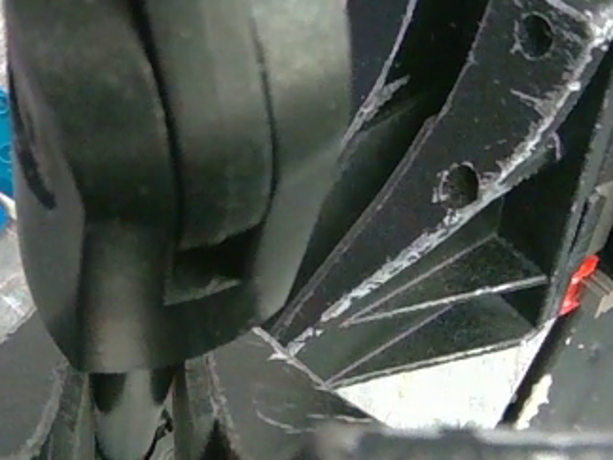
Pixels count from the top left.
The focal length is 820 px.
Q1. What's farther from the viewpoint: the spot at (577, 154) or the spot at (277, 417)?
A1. the spot at (577, 154)

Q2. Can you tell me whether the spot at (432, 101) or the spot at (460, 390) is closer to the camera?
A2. the spot at (432, 101)

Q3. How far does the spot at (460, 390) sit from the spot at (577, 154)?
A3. approx. 22 centimetres

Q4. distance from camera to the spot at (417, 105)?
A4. approx. 18 centimetres

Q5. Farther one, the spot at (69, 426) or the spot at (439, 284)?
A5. the spot at (439, 284)

